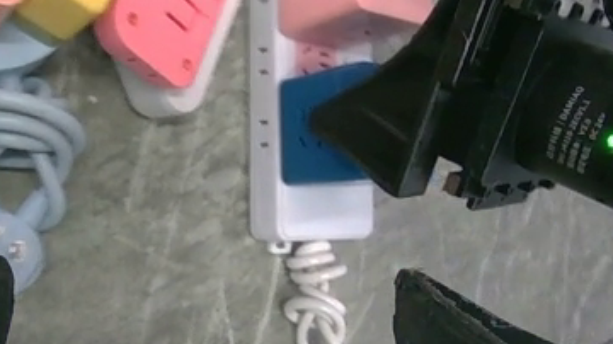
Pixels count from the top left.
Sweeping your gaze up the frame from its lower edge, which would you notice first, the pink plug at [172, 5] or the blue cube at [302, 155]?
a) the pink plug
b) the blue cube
b
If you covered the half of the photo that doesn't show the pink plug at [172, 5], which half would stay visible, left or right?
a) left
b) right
a
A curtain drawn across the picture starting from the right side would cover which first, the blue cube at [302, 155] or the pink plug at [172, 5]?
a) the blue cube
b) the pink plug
a
